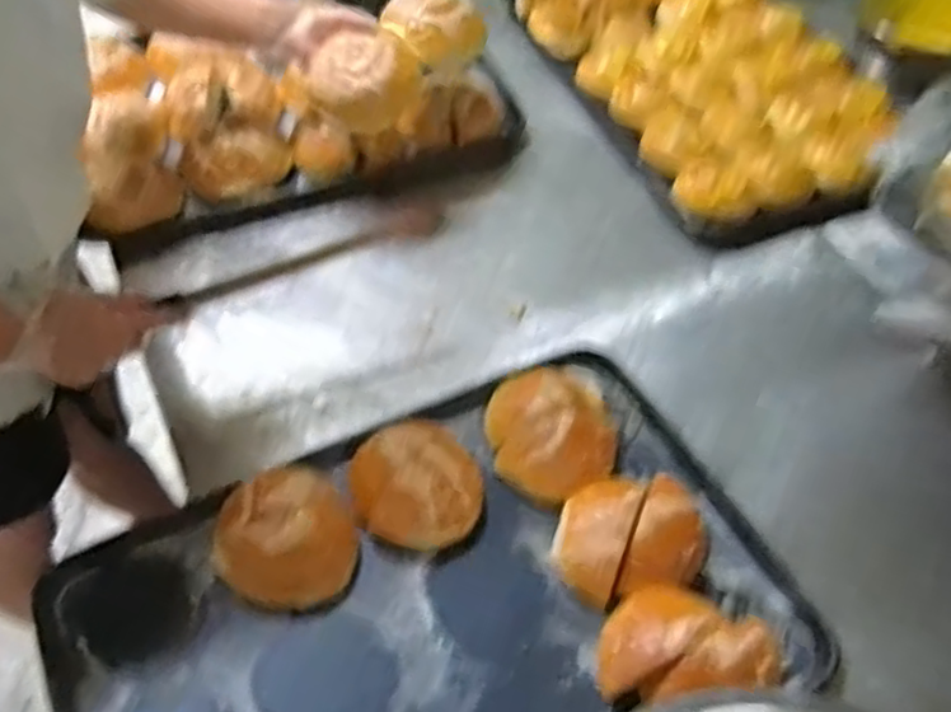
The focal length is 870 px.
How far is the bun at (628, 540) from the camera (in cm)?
78.7
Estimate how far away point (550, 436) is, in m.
0.824
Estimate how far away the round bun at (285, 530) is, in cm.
76.5
